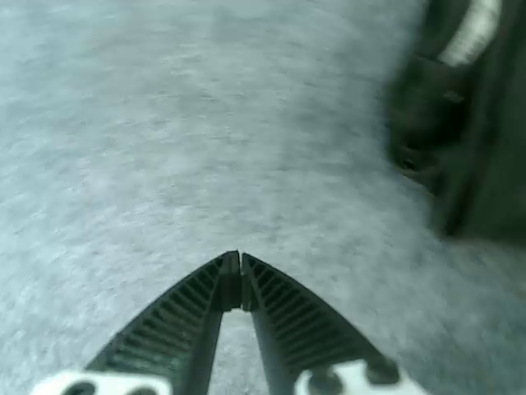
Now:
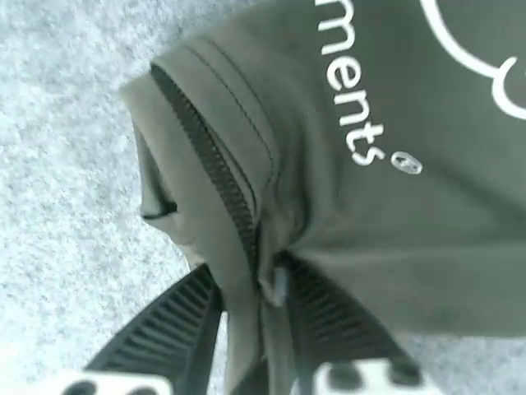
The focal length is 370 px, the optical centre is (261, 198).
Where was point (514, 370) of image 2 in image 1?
out of view
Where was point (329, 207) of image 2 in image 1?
out of view
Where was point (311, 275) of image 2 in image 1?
on the gripper
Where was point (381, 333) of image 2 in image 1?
on the gripper
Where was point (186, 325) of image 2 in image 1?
on the gripper
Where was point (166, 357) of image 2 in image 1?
on the gripper
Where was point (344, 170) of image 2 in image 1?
out of view
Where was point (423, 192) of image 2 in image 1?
out of view
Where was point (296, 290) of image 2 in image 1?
on the gripper
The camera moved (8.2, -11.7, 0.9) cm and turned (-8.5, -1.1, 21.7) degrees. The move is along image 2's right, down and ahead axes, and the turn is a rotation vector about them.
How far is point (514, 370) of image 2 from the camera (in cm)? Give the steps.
Match in image 1: out of view, so can't triangulate
Estimated depth ≈ 21.5 cm
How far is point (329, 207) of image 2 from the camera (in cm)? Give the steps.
Match in image 1: out of view, so can't triangulate
Estimated depth ≈ 15.0 cm
